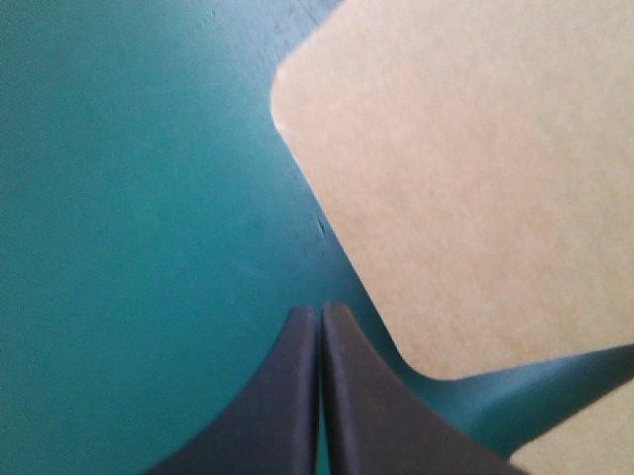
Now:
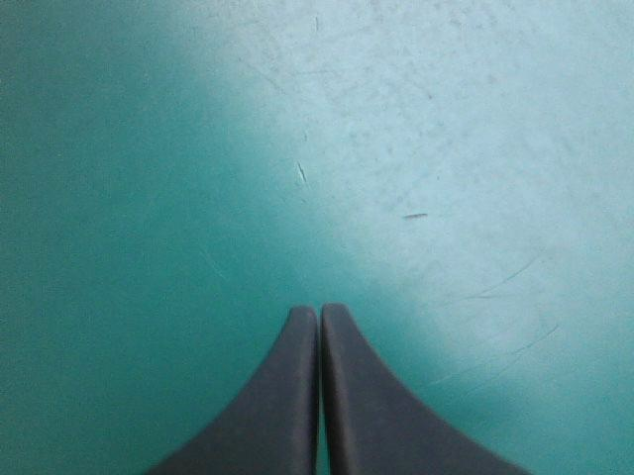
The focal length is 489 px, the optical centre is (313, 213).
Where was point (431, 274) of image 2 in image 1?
[440, 324]
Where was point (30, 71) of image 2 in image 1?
[63, 123]
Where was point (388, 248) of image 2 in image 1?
[401, 300]
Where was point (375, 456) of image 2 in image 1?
on the gripper
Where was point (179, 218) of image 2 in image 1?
[207, 266]
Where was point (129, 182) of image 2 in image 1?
[160, 232]
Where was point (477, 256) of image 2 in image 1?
[483, 309]
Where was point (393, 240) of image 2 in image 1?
[406, 292]
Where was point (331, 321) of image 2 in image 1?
on the gripper
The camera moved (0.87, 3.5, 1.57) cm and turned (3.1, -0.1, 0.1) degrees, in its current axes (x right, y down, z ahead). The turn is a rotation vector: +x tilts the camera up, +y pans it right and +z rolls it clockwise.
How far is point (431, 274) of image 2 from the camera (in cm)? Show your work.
In image 1: (440, 324)
Lens distortion: small
Without the rotation = (440, 324) rotated by (-3.1, 0.1, -0.1) degrees = (443, 352)
Disparity in y = 352 - 274 = 78 px
Pixels from centre = 352 - 213 = 139 px
Depth = (focal length * move down - pixels from centre * move ahead) / disparity = (489 * 3.5 - 139 * 1.57) / 78 = (1711.5 - 218.23) / 78 = 1493.27 / 78 = 19.1 cm
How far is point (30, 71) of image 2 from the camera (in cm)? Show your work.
In image 1: (63, 123)
Lens distortion: small
Without the rotation = (63, 123) rotated by (-3.1, 0.1, -0.1) degrees = (66, 151)
Disparity in y = 151 - 71 = 80 px
Pixels from centre = 151 - 213 = -62 px
Depth = (focal length * move down - pixels from centre * move ahead) / disparity = (489 * 3.5 - (-62) * 1.57) / 80 = (1711.5 - (-97.34)) / 80 = 1808.84 / 80 = 22.6 cm
